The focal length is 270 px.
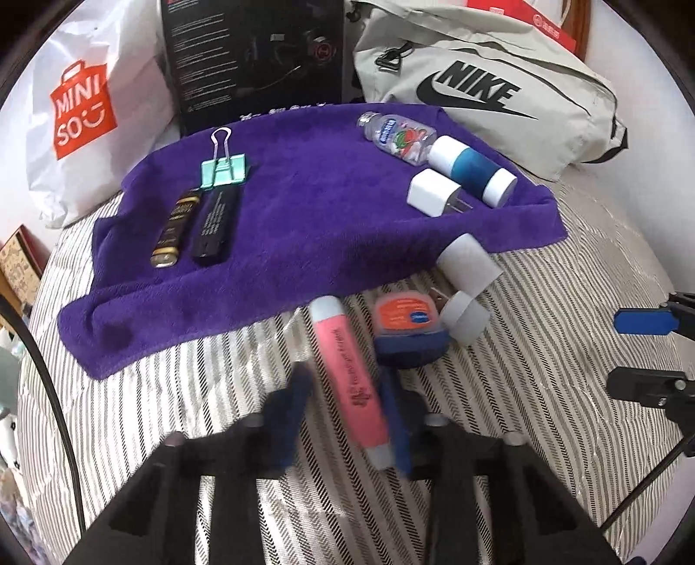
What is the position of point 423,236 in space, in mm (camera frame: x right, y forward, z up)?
(42, 131, 34)

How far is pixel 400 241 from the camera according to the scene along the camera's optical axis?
0.128 metres

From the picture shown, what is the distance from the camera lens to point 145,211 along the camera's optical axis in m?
0.165

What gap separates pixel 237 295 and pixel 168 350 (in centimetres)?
6.3

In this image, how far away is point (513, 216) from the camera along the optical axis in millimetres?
142

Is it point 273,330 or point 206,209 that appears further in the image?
point 206,209

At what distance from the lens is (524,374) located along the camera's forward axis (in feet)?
0.407

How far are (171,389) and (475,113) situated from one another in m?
0.381

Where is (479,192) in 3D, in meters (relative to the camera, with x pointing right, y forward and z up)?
(0.111, 0.185, 0.090)

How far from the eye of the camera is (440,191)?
161mm

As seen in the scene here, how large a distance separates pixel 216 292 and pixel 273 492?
98 millimetres

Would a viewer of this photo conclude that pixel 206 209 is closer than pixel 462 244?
No

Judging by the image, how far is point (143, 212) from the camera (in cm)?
16.1

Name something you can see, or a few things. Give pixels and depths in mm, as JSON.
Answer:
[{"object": "pink tube", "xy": [348, 378], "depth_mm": 116}, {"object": "striped bed", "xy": [543, 391], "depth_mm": 117}]

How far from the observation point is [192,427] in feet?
0.360

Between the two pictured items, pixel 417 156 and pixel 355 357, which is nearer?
pixel 355 357

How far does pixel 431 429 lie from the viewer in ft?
0.242

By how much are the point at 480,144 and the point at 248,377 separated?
0.278 metres
